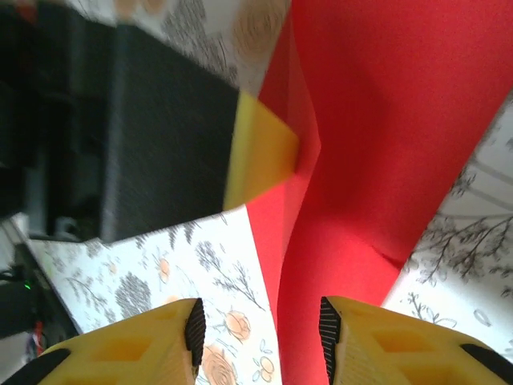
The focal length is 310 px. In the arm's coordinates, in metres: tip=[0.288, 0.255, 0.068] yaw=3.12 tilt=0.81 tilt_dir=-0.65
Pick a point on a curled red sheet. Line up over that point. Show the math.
Curled red sheet: at (397, 84)
Spot straight below the gripper: (341, 274)
Error right in the image ≈ 0.024 m
Error up in the image ≈ 0.075 m
Image right, in the arm's axes = (cos(yaw), sin(yaw)) = (cos(3.12), sin(3.12)) = (-1.000, 0.022)
Image up, in the arm's axes = (-sin(yaw), cos(yaw)) = (-0.022, -1.000)
Move = error right × image right + error up × image up = 0.024 × (-1.000, 0.022) + 0.075 × (-0.022, -1.000) = (-0.026, -0.074) m
Goal = tip + move = (0.288, 0.255) + (-0.026, -0.074) = (0.262, 0.181) m
Length of the move = √((-0.026)² + (-0.074)²) = 0.078 m
Lined up to begin with (within 0.02 m)? 0.078 ≥ 0.02, so no
